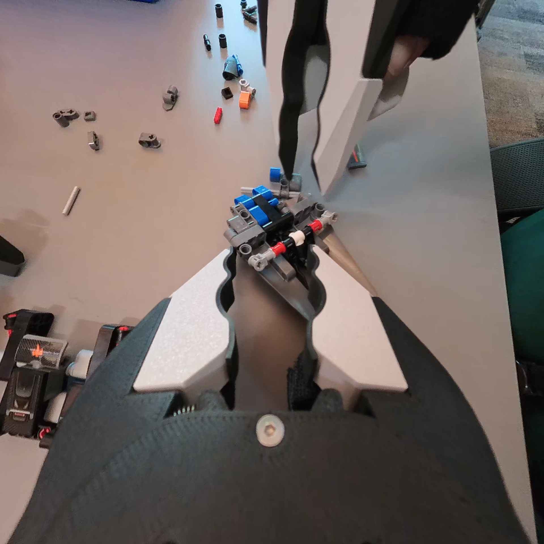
**Question:** Could you work out the distance between the model at (265, 226) and the table at (132, 182)?
A) 6.8 cm B) 11.8 cm C) 20.5 cm D) 35.6 cm
**Answer:** B)

**Question:** Is the table at (132, 182) in front of the model at (265, 226), as seen from the camera?
A) No B) Yes
**Answer:** A)

**Question:** From the camera's viewpoint, is the spot at (165, 21) closer in than the spot at (257, 380)?
A) Yes B) No
**Answer:** B)

**Question:** Looking at this photo, what's the depth of the spot at (1, 215)?
A) 16.8 cm B) 29.9 cm C) 53.2 cm
**Answer:** A)

**Question:** Give an estimate of the distance between the spot at (186, 316) and the spot at (418, 416).
A) 7.5 cm B) 4.8 cm
**Answer:** A)

